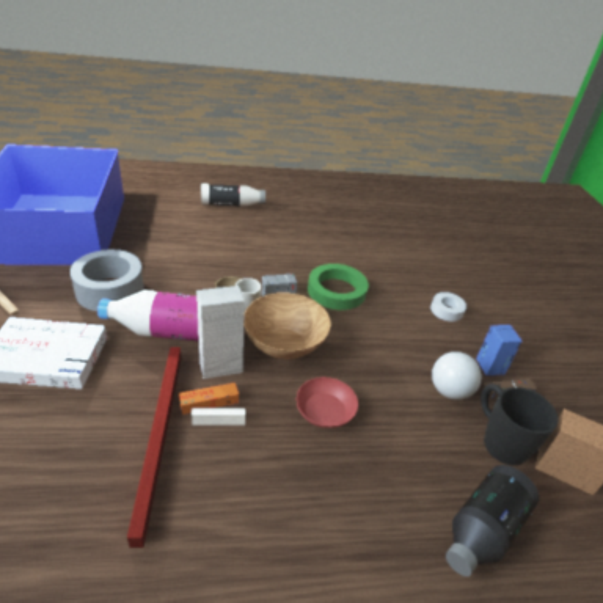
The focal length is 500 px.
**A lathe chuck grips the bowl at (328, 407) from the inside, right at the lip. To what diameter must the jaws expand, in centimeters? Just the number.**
8

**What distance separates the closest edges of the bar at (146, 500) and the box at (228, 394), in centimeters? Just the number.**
1

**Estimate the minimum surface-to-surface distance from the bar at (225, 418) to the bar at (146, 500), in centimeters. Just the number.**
3

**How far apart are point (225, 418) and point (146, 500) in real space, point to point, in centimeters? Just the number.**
14

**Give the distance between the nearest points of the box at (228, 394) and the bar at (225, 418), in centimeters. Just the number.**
1

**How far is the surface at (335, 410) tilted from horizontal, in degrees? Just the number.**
1

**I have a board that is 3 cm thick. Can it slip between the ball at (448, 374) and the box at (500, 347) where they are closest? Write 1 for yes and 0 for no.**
1

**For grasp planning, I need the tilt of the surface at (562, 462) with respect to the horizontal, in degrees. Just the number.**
90

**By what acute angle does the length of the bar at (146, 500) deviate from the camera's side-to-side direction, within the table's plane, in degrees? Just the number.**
88

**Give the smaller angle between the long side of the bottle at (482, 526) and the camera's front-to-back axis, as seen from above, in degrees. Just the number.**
41

